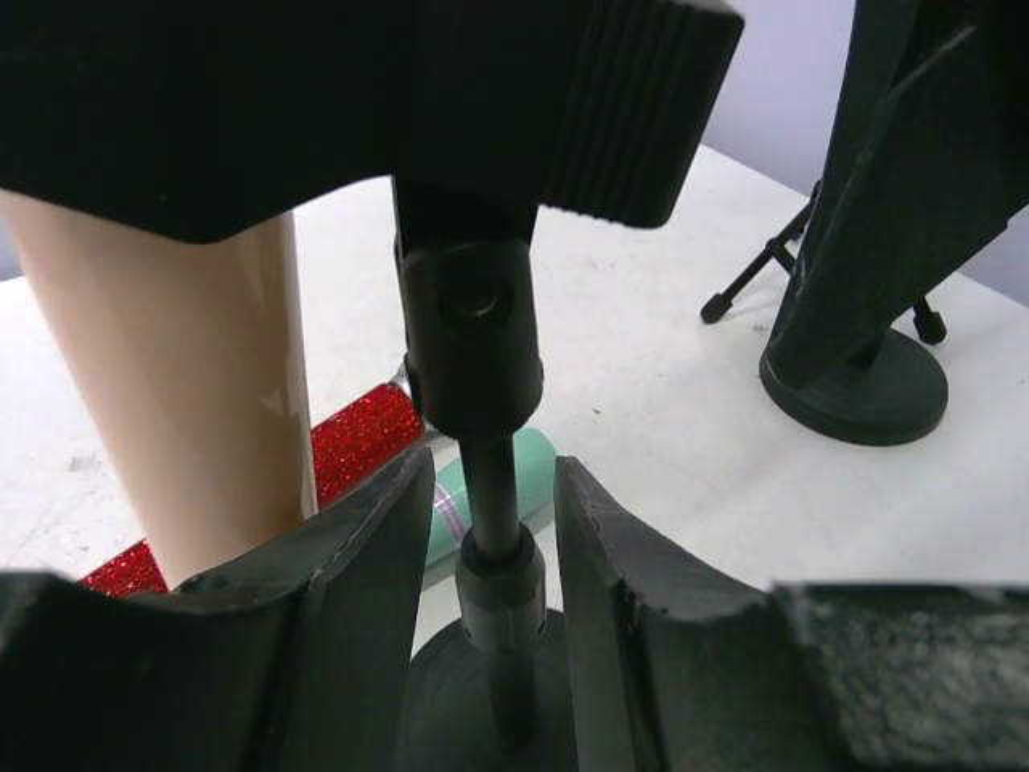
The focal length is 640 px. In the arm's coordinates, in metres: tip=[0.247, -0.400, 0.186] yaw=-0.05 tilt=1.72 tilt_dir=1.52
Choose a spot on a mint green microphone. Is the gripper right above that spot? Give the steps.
Mint green microphone: pixel (534, 451)
Spot straight below the gripper: (502, 718)
Gap right in the image ≈ 0.014 m
Gap up in the image ≈ 0.132 m
Image right, in the arm's axes = (cos(yaw), sin(yaw)) = (cos(-0.05), sin(-0.05)) = (0.999, -0.050)
Image up, in the arm's axes = (-sin(yaw), cos(yaw)) = (0.050, 0.999)
Move = gap right · image right + gap up · image up = 0.014 · (0.999, -0.050) + 0.132 · (0.050, 0.999) = (0.021, 0.131) m
Goal = tip + move = (0.247, -0.400) + (0.021, 0.131) = (0.268, -0.269) m
Distance to move = √(0.021² + 0.131²) = 0.133 m
Lined up (within 0.02 m)? 0.133 ≥ 0.02, so no
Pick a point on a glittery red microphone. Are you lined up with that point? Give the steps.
Glittery red microphone: pixel (356, 441)
Spot straight below the gripper: (502, 718)
Gap right in the image ≈ -0.081 m
Gap up in the image ≈ 0.134 m
Image right, in the arm's axes = (cos(yaw), sin(yaw)) = (cos(-0.05), sin(-0.05)) = (0.999, -0.050)
Image up, in the arm's axes = (-sin(yaw), cos(yaw)) = (0.050, 0.999)
Move = gap right · image right + gap up · image up = -0.081 · (0.999, -0.050) + 0.134 · (0.050, 0.999) = (-0.074, 0.138) m
Goal = tip + move = (0.247, -0.400) + (-0.074, 0.138) = (0.173, -0.262) m
Distance to move = √((-0.074)² + 0.138²) = 0.157 m
Lined up (within 0.02 m)? 0.157 ≥ 0.02, so no
